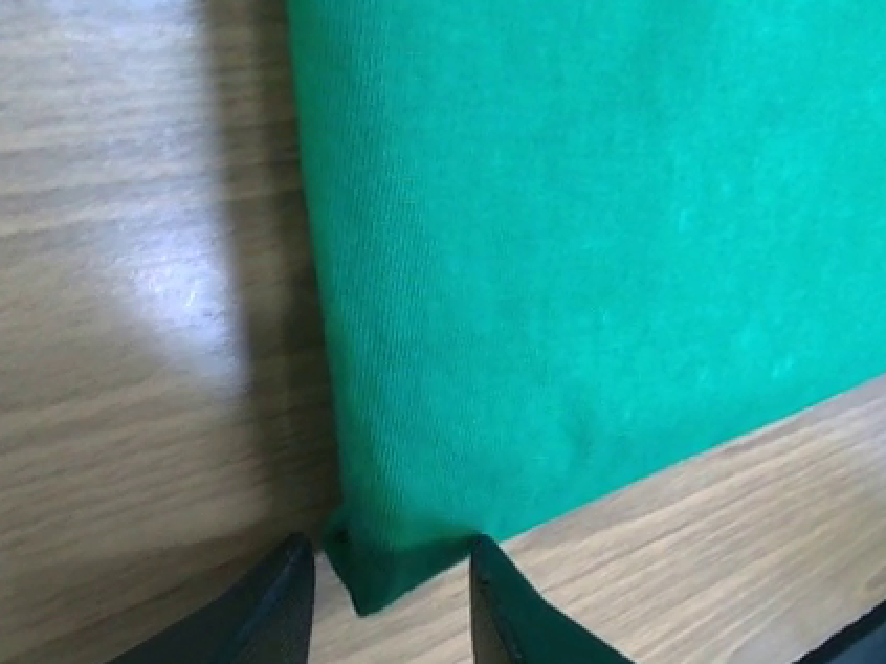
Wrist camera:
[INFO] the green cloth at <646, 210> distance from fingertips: 0.076 meters.
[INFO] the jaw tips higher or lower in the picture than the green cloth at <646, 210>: Lower.
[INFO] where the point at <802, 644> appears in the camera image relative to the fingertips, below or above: Below.
